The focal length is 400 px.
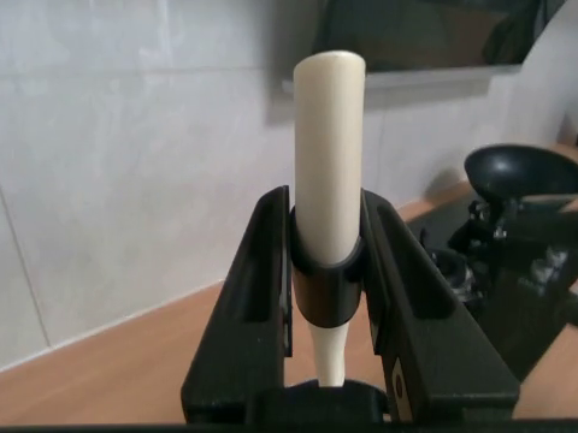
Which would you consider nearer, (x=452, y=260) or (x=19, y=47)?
(x=19, y=47)

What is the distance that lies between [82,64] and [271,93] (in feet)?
1.02

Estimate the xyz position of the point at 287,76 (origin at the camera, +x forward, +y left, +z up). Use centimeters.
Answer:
(70.8, 0.4, 25.4)

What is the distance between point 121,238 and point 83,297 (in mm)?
109

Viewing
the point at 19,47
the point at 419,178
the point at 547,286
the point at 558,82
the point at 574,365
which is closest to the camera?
the point at 19,47

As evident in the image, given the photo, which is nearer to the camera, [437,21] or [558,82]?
[437,21]

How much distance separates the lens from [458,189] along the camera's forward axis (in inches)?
46.15

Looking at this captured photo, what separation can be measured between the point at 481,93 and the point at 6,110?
42.33 inches

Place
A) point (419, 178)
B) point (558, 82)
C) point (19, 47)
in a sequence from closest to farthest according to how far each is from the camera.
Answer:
1. point (19, 47)
2. point (419, 178)
3. point (558, 82)

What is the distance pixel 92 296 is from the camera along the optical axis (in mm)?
619

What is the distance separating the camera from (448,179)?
1.15 m

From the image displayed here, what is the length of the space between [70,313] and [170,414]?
244 mm

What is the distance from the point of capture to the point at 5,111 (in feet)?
1.51

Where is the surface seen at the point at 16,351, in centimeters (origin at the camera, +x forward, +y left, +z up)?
(57.0, 40.1, -19.9)

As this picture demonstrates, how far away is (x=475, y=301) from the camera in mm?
686

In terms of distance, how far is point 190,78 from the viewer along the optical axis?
595 millimetres

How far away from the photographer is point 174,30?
1.821 feet

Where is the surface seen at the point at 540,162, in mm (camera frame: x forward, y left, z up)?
(1008, -658, 141)

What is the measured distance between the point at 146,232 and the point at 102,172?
12.5 cm

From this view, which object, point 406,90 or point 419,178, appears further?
point 419,178

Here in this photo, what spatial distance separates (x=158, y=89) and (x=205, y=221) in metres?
0.24

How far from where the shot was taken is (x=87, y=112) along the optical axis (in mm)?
519

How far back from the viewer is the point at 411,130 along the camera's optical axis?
93.9 centimetres
